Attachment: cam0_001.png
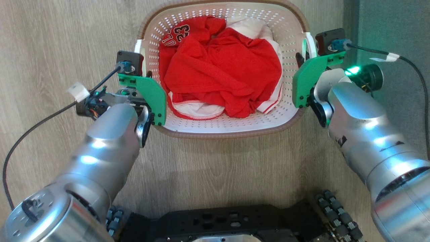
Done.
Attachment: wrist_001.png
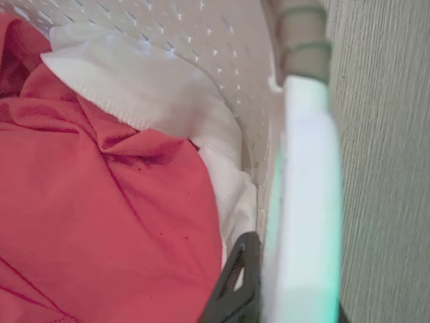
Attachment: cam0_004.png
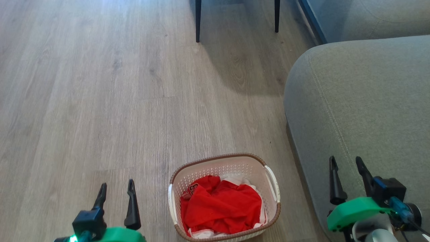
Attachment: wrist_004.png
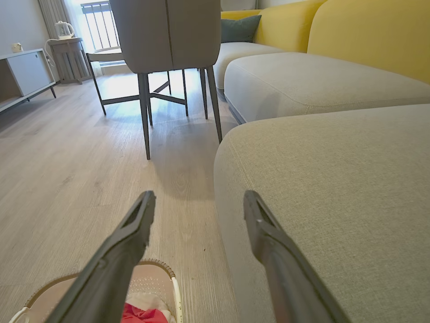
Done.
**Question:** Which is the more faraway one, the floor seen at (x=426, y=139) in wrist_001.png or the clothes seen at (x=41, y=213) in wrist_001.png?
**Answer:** the floor

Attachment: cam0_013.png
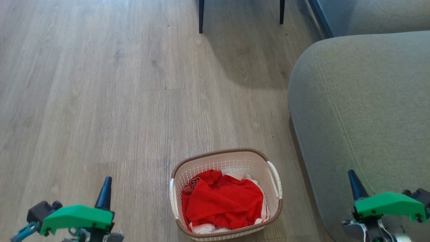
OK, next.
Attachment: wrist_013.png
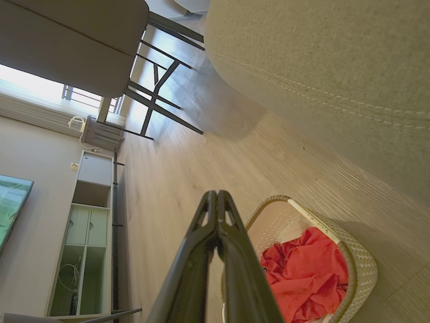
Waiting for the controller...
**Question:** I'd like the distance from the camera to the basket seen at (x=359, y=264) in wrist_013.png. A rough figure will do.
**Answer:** 30 cm

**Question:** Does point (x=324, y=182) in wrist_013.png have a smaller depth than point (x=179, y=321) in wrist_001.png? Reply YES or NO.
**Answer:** NO

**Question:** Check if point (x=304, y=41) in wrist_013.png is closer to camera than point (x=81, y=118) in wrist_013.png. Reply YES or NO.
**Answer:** YES

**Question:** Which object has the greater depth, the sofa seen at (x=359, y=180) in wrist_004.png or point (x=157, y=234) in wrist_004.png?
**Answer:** point (x=157, y=234) in wrist_004.png

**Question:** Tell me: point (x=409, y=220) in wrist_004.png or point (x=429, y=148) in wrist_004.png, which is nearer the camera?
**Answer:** point (x=409, y=220) in wrist_004.png

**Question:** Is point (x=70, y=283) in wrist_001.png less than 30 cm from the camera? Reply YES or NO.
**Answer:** YES

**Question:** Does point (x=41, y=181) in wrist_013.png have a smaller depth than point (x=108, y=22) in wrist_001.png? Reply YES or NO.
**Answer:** NO

